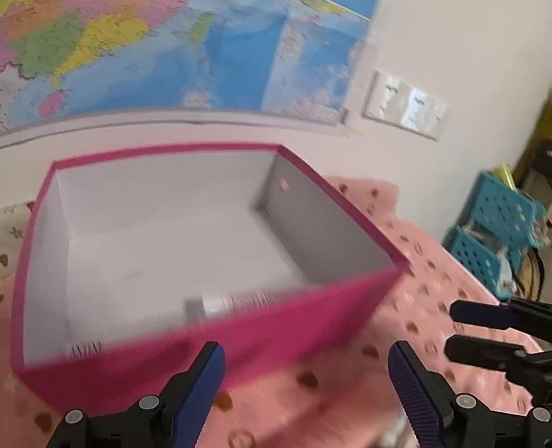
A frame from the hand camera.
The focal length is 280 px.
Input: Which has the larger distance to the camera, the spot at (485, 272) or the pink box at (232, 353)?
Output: That would be the spot at (485, 272).
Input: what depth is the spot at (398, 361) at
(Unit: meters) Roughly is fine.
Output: Around 0.09 m.
